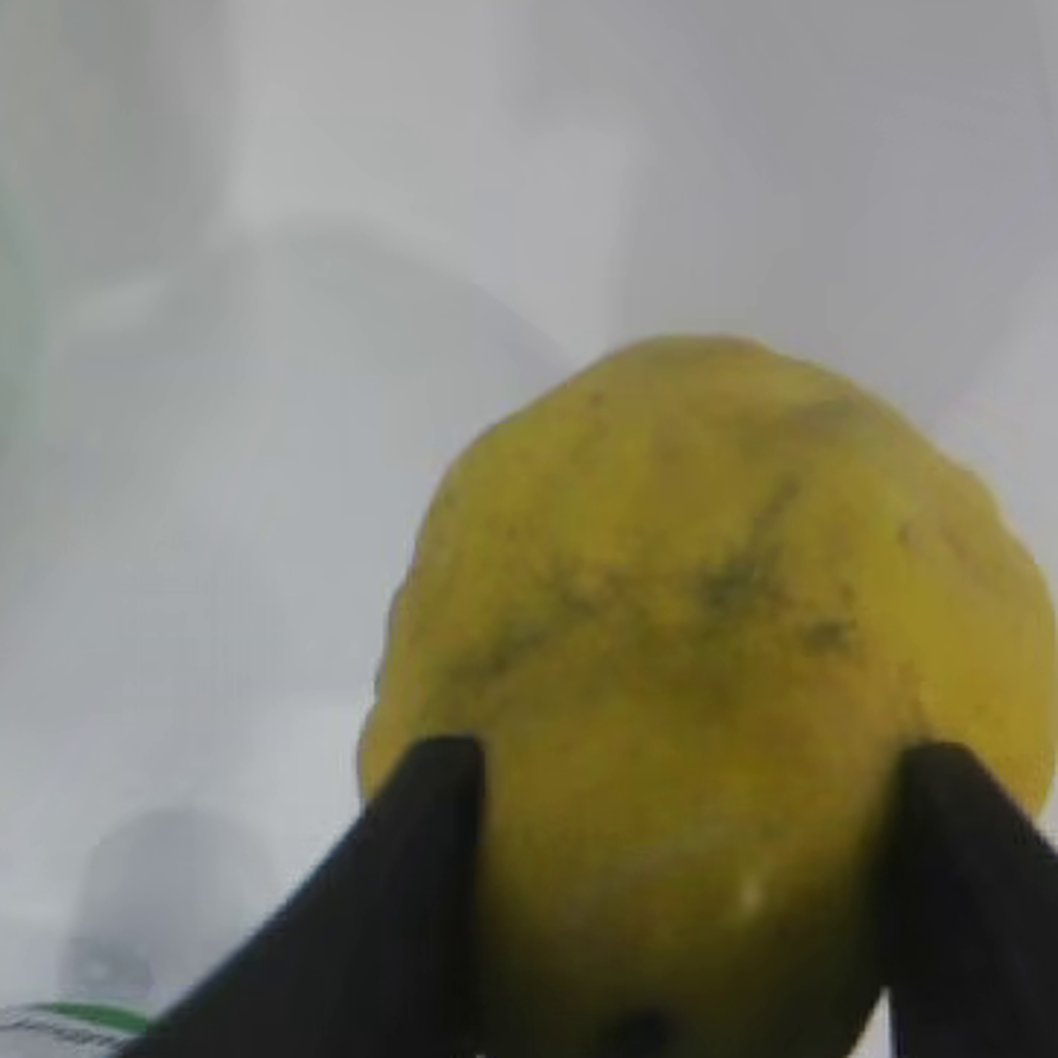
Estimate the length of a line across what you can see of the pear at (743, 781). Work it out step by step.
Physical size ≈ 6.4 cm
Edges: (570, 381), (855, 1038)
Size in pixels = √((855 − 570)² + (1038 − 381)²) = 716 px
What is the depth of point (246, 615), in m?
0.245
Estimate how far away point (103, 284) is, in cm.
24.5
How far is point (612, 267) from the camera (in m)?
0.250
